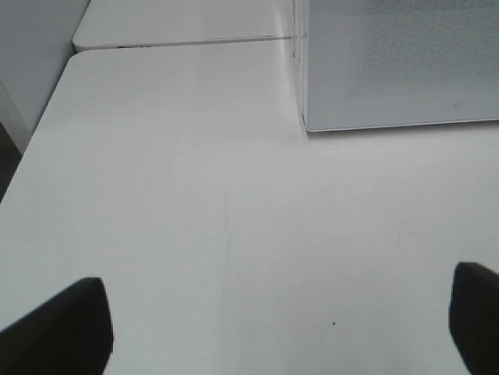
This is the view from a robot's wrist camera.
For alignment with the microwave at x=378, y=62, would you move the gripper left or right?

right

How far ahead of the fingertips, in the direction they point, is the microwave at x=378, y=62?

37.5 cm

